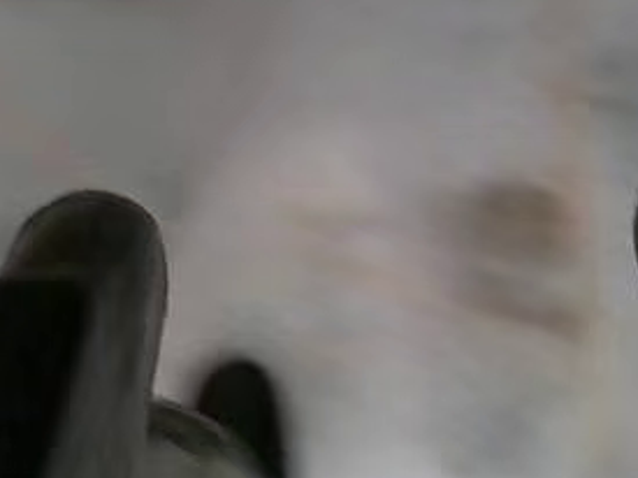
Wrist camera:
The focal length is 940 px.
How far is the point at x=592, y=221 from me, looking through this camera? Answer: 0.617 m.
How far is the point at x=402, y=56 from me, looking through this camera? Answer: 0.616 m.
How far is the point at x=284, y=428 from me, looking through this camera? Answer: 0.615 m.
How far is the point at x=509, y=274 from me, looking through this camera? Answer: 0.615 m.
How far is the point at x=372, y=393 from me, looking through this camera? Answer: 0.614 m.
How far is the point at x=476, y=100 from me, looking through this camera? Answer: 0.617 m.
